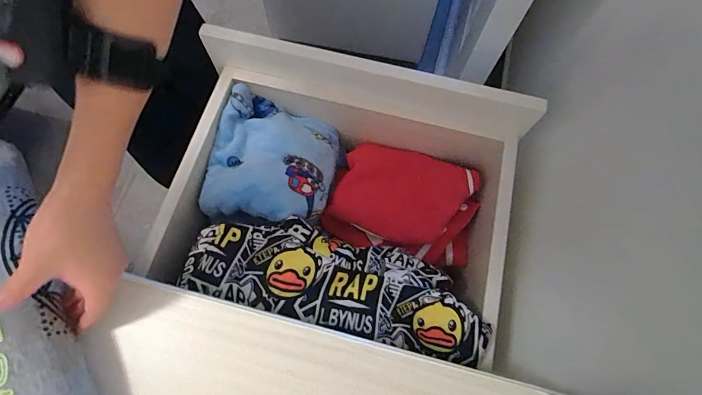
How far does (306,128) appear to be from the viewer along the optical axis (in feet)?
1.882

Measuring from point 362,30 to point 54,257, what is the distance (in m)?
0.663

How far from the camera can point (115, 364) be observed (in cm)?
33.5

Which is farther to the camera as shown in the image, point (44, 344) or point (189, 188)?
point (189, 188)

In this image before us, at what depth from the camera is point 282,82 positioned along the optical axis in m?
0.554

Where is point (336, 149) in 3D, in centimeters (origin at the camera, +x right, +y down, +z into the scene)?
(-2.5, -8.1, 61.7)

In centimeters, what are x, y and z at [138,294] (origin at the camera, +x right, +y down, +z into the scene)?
(-20.8, 9.4, 35.5)

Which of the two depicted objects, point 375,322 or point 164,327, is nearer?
point 164,327

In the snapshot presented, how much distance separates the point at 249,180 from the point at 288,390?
10.88 inches

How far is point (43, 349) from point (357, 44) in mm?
694

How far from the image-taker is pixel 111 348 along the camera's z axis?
1.108ft

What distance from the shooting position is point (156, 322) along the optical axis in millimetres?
351

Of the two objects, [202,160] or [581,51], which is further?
[581,51]

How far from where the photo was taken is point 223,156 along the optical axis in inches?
21.11

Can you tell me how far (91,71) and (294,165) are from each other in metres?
0.292

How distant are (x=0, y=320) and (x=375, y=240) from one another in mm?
436

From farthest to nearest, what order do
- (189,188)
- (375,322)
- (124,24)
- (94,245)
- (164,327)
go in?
(189,188) → (375,322) → (164,327) → (94,245) → (124,24)

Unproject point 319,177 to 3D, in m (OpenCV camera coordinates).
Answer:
(-0.047, -0.030, 0.549)

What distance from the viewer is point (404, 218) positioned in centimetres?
59.4

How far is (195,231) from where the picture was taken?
509 mm

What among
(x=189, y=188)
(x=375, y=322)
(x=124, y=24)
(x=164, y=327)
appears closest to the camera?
(x=124, y=24)

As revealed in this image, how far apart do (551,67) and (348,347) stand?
628 millimetres

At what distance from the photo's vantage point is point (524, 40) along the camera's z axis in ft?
2.515
